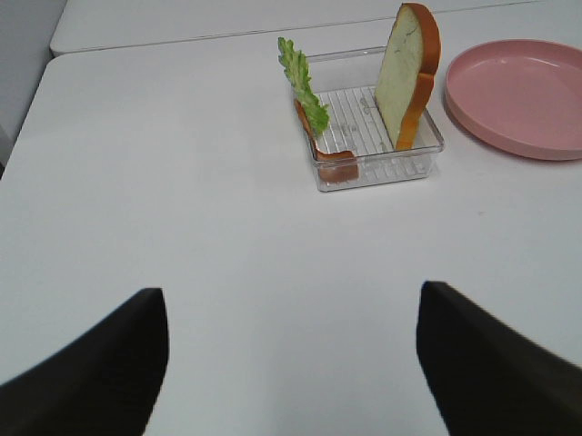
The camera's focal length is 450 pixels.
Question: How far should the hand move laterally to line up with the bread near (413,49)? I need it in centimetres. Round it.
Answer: Right: 13 cm

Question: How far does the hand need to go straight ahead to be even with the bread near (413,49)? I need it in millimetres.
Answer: 366 mm

